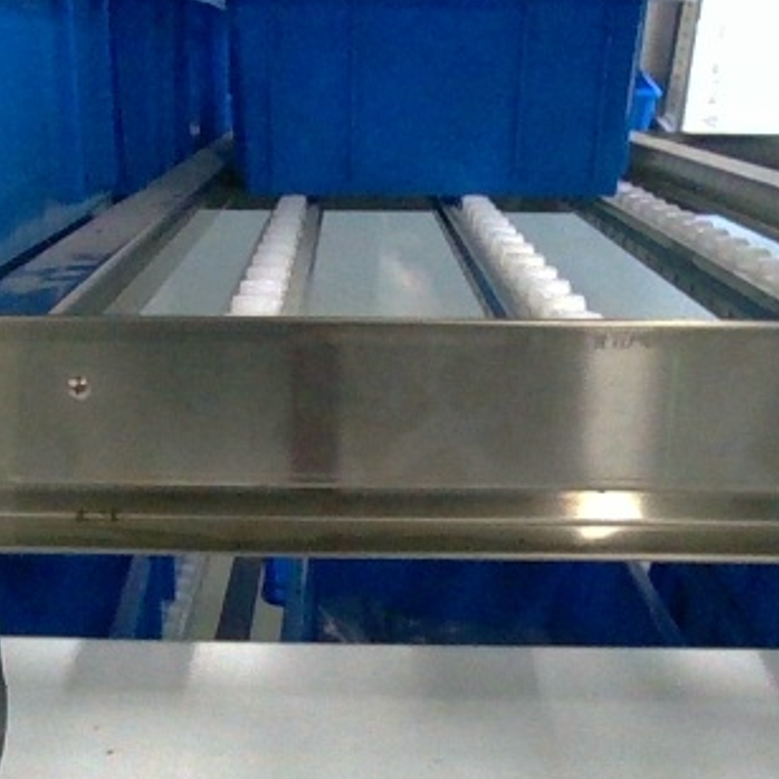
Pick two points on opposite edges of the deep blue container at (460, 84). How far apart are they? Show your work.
Actual size ~ 32.1 cm
Endpoints: (233, 84), (631, 84)
Apparent size = 631 - 233 = 398 px
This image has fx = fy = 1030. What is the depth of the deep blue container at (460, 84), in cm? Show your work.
Depth = focal length * actual size / apparent size = 1030 * 32.1 / 398 = 83.1 cm
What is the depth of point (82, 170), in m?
0.68
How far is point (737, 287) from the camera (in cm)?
63.5
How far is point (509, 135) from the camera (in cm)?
84.3
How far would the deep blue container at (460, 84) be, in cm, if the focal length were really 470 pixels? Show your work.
Depth = focal length * actual size / apparent size = 470 * 32.1 / 398 = 37.9 cm
